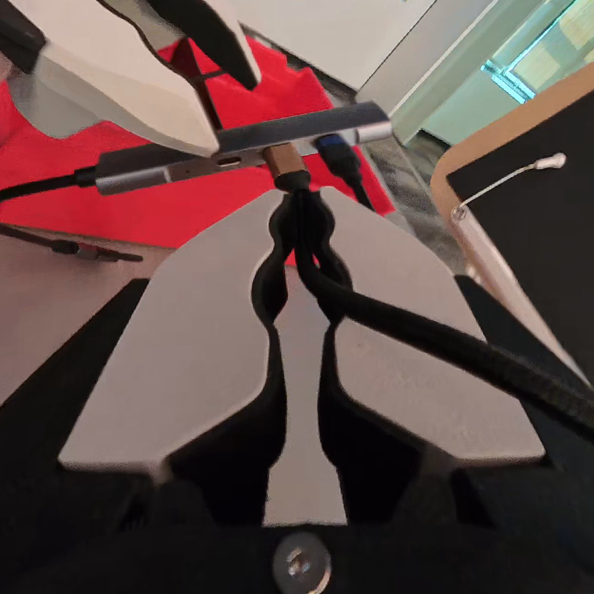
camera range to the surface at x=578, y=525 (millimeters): 61
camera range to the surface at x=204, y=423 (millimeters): 72
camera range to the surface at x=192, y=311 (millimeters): 90
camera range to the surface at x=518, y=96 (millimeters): 4216
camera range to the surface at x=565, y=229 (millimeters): 364
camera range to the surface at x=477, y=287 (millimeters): 93
